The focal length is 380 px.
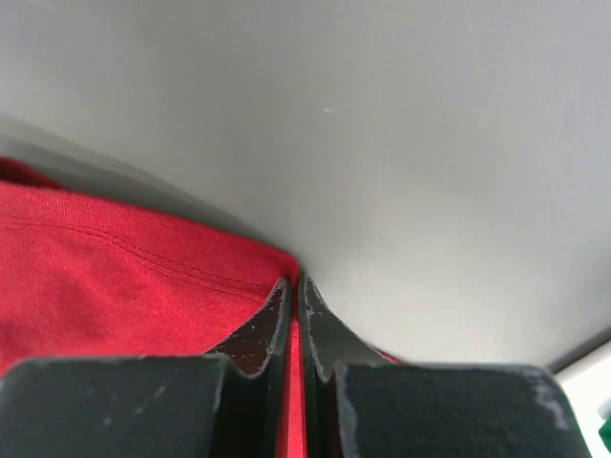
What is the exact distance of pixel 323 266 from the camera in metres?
0.146

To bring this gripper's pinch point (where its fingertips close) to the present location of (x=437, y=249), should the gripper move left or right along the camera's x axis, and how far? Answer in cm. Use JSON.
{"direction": "right", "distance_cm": 5.3}

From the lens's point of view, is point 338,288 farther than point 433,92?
Yes

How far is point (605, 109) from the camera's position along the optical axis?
10.8 cm

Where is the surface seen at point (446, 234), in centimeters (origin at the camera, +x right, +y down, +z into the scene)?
(5.1, 0.1, 13.5)

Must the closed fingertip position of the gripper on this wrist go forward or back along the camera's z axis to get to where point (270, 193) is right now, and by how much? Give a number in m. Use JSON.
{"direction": "back", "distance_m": 0.020}

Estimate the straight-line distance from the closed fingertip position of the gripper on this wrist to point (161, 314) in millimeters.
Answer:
58

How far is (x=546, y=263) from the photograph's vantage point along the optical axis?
0.458 feet

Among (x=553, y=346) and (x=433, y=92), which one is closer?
(x=433, y=92)

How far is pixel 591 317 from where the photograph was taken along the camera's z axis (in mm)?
153

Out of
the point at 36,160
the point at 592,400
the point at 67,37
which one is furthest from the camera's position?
the point at 592,400

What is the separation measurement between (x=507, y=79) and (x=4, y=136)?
6.26 inches

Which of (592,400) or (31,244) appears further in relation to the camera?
(592,400)

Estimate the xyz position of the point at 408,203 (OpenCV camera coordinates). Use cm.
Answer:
(3.5, -1.0, 12.9)

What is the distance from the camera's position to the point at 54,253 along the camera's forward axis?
0.460 feet

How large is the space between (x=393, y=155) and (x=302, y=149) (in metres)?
0.029

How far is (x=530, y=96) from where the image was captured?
0.107 m

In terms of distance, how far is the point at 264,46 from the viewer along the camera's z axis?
0.341 feet

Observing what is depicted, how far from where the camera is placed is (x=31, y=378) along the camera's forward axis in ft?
0.106

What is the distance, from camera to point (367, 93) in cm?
11.0

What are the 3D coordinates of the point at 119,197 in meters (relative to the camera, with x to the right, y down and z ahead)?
(-0.067, -0.012, 0.134)

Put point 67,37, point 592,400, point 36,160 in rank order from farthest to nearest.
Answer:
1. point 592,400
2. point 36,160
3. point 67,37

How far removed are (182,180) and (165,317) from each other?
0.201 feet

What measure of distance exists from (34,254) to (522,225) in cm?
18.0

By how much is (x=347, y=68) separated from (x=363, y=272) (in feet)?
0.246

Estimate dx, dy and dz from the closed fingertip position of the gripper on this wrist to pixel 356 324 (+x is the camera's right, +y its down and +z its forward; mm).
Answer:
(26, 20, 14)

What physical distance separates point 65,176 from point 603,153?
17.8cm
